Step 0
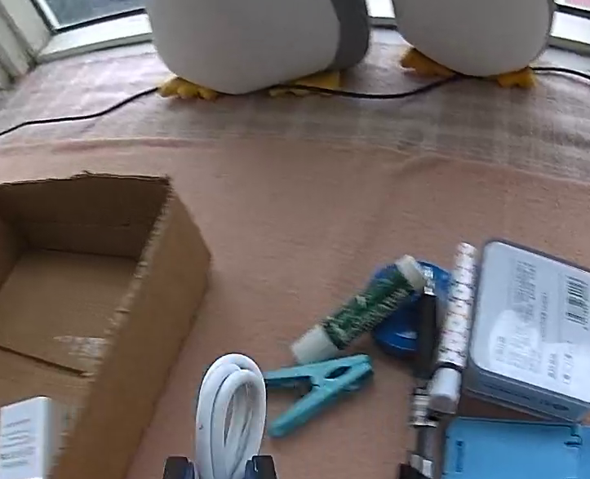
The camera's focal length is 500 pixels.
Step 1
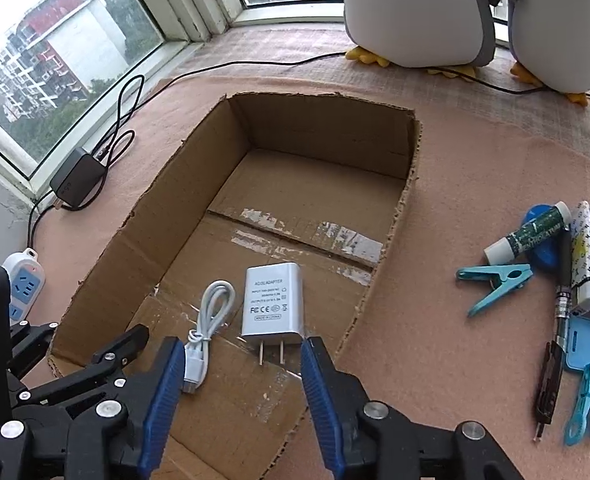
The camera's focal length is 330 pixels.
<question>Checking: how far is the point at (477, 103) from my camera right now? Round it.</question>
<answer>11 in</answer>
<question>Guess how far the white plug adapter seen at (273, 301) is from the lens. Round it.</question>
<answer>8 in</answer>
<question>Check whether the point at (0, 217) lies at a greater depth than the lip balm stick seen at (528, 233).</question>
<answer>Yes</answer>
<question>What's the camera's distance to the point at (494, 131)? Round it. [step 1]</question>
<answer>10 in</answer>
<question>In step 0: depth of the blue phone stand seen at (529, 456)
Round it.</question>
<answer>7 in</answer>
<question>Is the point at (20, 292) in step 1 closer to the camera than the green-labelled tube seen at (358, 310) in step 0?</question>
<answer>No</answer>
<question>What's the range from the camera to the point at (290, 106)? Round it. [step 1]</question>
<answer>10 in</answer>
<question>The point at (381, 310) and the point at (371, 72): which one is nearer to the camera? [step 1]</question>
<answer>The point at (381, 310)</answer>
